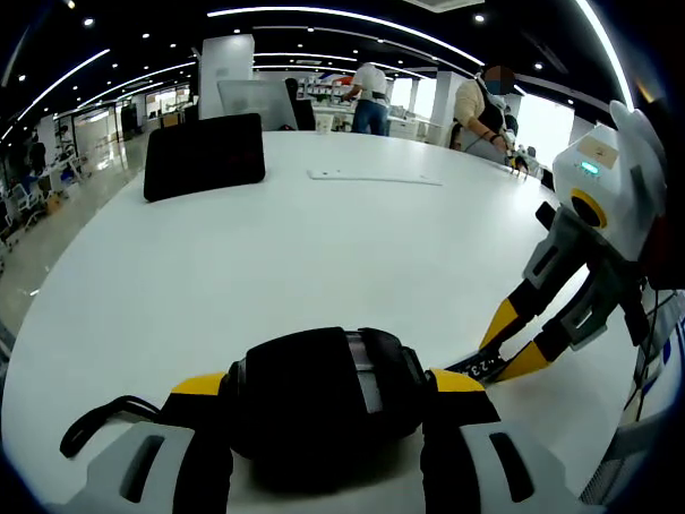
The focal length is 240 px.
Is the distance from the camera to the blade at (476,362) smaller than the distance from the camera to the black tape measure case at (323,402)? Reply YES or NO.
NO
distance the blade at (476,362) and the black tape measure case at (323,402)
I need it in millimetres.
approximately 140 millimetres
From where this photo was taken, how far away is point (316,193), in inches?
approximately 14.9 inches
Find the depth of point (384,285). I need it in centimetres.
approximately 22.7 centimetres
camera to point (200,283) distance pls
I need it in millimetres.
approximately 196 millimetres
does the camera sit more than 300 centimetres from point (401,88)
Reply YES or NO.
YES
